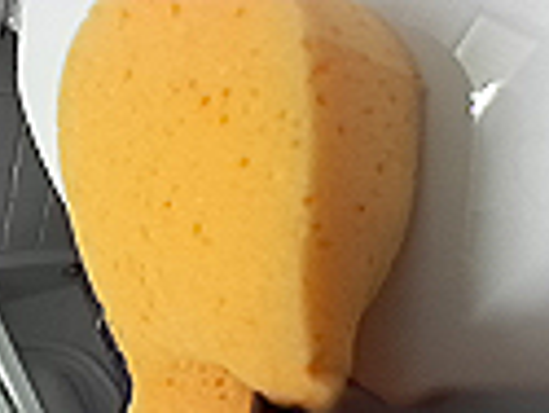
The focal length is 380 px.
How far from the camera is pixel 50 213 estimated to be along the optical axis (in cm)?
82.8

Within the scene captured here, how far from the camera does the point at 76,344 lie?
2.912 ft

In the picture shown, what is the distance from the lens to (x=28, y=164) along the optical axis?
2.357 feet

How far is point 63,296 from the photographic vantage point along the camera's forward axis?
95.8cm

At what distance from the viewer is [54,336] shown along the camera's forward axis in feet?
2.875

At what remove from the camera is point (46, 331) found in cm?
87.2

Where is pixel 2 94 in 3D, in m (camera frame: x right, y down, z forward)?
(-0.467, -0.193, 0.610)

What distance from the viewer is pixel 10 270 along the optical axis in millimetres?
811

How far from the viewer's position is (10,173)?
70.5cm

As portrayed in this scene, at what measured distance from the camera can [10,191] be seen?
0.727m
